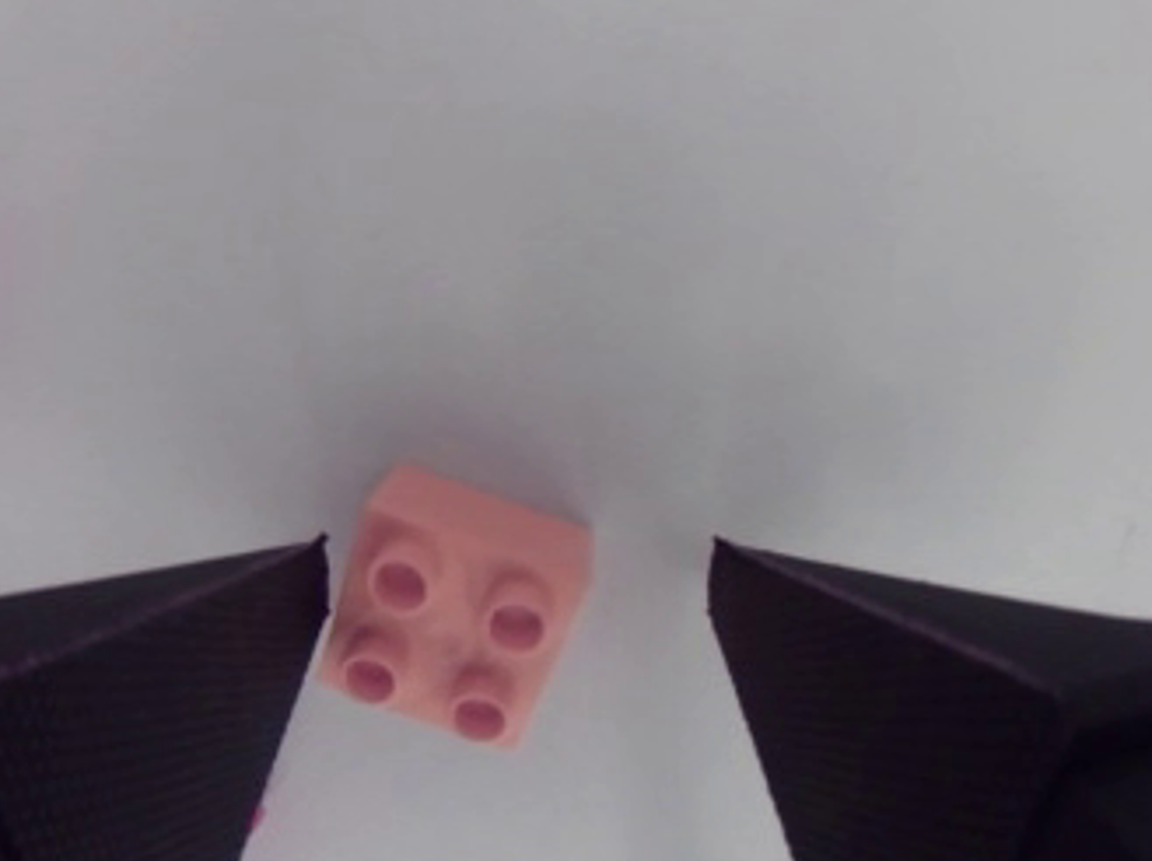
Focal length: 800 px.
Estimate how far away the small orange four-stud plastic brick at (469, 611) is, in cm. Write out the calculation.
Physical span ≈ 3.0 cm
Opposite edges: (346, 569), (561, 643)
Span in pixels = √((561 − 346)² + (643 − 569)²) = 227 px
Distance from the camera = focal length × physical span / span in pixels = 800 × 3.0 / 227 = 10.6 cm
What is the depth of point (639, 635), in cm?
12.1
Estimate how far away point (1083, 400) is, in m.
0.108
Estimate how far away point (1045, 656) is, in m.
0.049
